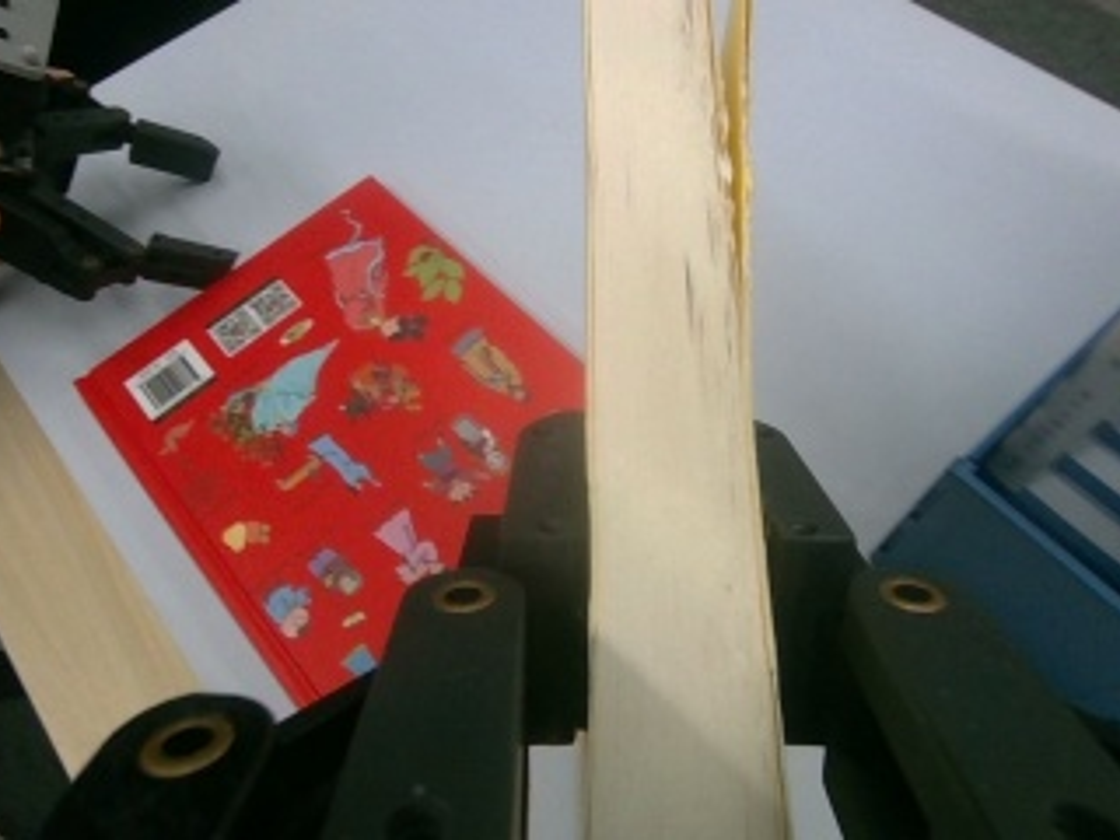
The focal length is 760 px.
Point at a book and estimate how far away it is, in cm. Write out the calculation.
Position in the image: (323, 400)
Edges: (190, 547), (525, 312)
Size in the image = sqrt((525 - 190)**2 + (547 - 312)**2) = 409 px
True size ~ 17.5 cm
Depth = focal length * true size / size in the image = 760 * 17.5 / 409 = 32.5 cm
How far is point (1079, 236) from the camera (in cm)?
35.4
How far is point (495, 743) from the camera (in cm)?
5.4
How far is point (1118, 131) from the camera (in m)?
0.38
